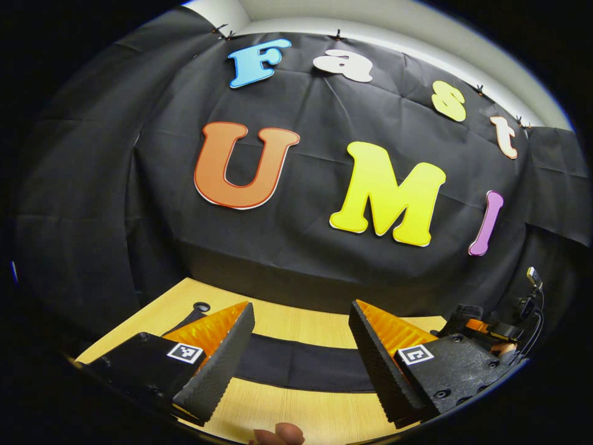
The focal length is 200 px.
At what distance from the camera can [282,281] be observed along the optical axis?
588 millimetres

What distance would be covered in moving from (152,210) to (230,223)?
1.080ft

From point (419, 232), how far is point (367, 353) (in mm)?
569

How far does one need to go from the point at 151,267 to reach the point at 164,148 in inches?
20.85

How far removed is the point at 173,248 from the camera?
2.029ft

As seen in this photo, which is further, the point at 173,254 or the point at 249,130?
the point at 173,254

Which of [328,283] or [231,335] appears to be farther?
[328,283]

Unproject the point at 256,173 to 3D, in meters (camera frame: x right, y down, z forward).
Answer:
(-0.120, -0.166, 0.564)

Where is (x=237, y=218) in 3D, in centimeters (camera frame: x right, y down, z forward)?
(-17.9, -1.4, 57.9)

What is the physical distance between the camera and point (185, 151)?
21.94 inches

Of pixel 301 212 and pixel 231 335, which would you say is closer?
pixel 231 335

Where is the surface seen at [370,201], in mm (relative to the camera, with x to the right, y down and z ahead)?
(213, -71, 540)

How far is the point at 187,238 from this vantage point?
0.589m

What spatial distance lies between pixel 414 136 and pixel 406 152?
8.0 cm

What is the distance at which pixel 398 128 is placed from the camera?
1.669ft

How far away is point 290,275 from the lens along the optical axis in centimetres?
57.5

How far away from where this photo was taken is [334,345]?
0.440 m

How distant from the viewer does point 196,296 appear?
554mm

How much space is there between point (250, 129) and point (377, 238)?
0.553m

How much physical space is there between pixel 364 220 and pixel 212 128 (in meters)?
0.601

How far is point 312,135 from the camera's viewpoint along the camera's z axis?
0.544m
